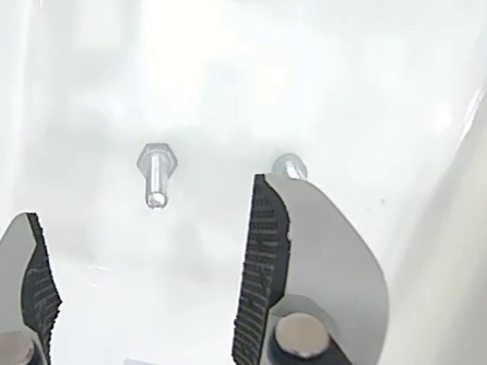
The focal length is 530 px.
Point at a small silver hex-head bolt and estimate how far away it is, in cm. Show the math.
Pixel: (154, 173)
Endpoints: (157, 142), (157, 209)
Apparent size = 209 - 142 = 67 px
Physical size ≈ 2.5 cm
Depth = focal length × physical size / apparent size = 530 × 2.5 / 67 = 19.8 cm
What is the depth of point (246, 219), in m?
0.22
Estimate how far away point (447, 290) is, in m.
0.23
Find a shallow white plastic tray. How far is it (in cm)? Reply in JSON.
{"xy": [447, 103], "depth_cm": 19.8}
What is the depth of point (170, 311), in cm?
23.6
